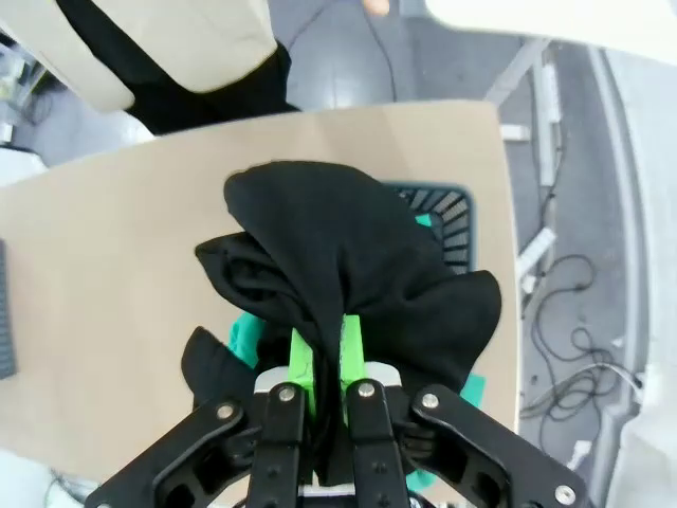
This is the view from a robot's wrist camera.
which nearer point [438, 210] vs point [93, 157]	point [438, 210]
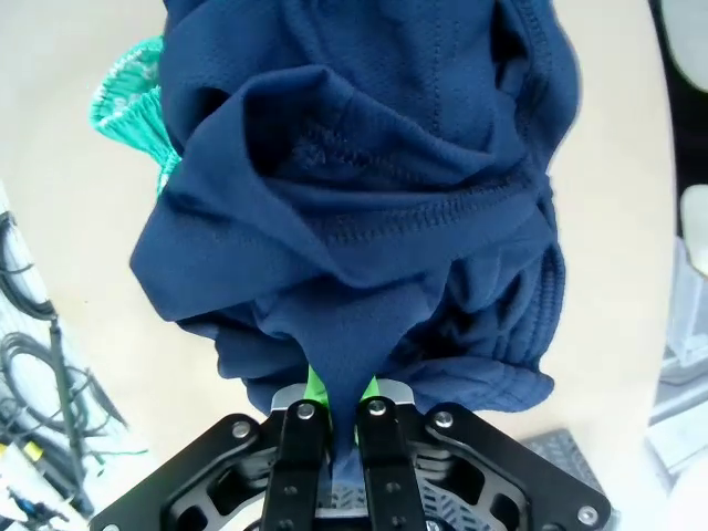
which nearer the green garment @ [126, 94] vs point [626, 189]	the green garment @ [126, 94]
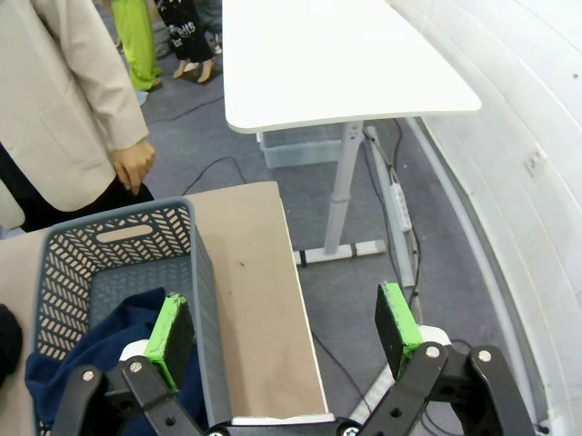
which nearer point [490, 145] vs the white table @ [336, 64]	the white table @ [336, 64]
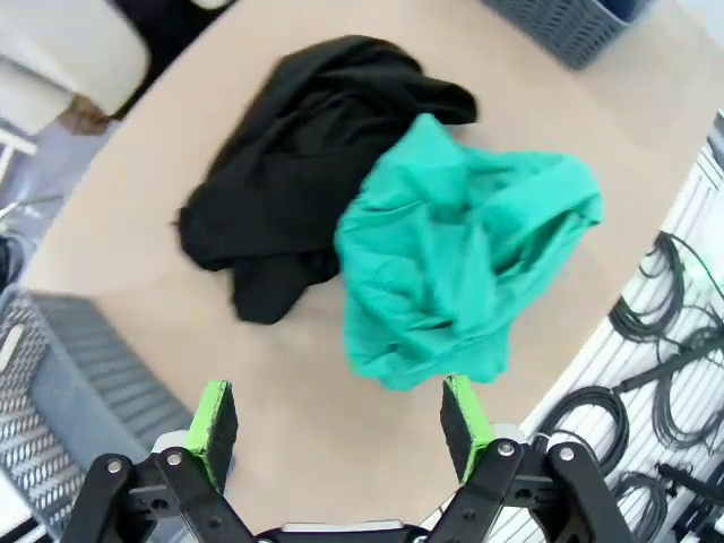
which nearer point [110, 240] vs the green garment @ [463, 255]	the green garment @ [463, 255]
